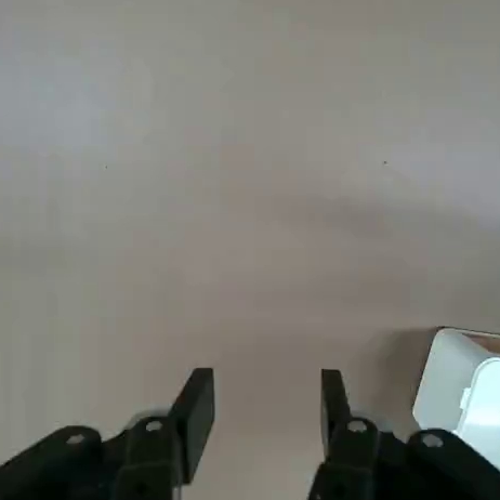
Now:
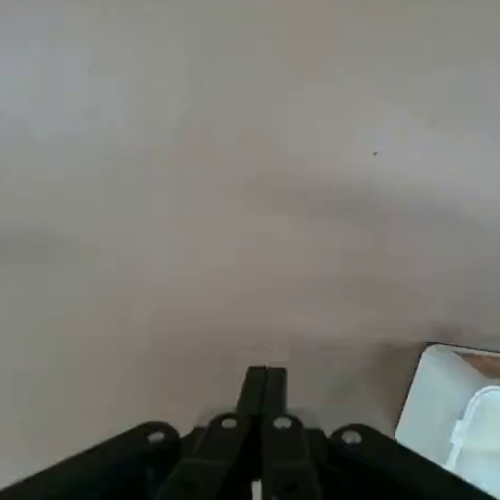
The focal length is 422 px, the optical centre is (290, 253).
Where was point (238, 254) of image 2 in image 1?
[273, 251]
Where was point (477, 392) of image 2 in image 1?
[481, 363]
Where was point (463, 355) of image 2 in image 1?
[472, 337]
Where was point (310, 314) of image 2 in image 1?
[334, 302]
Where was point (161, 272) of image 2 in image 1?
[208, 267]
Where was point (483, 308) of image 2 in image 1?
[488, 296]
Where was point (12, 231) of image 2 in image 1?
[87, 234]
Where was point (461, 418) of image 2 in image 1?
[469, 386]
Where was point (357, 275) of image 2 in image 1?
[375, 267]
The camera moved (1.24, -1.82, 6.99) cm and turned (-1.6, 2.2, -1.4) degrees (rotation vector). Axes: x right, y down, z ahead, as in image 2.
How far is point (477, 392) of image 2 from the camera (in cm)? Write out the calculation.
Same point in image 1: (481, 363)
Lens distortion: small
With the camera's turn undone = (481, 363) rotated by (1.6, -2.2, 1.4) degrees = (458, 353)
Parallax in y = 353 - 392 = -39 px
Pixels from centre = 353 - 253 = 100 px
Depth = (focal length · move down - pixels from centre · move ahead) / parallax = (422 · (-1.82) - 100 · 6.99) / (-39) = (-768.04 - 699) / (-39) = -1467.04 / (-39) = 37.6 cm
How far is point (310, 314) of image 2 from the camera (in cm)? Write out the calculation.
Same point in image 1: (334, 302)
Lens distortion: small
With the camera's turn undone = (334, 302) rotated by (1.6, -2.2, 1.4) degrees = (317, 291)
Parallax in y = 291 - 314 = -23 px
Pixels from centre = 291 - 253 = 38 px
Depth = (focal length · move down - pixels from centre · move ahead) / parallax = (422 · (-1.82) - 38 · 6.99) / (-23) = (-768.04 - 265.62) / (-23) = -1033.66 / (-23) = 44.9 cm
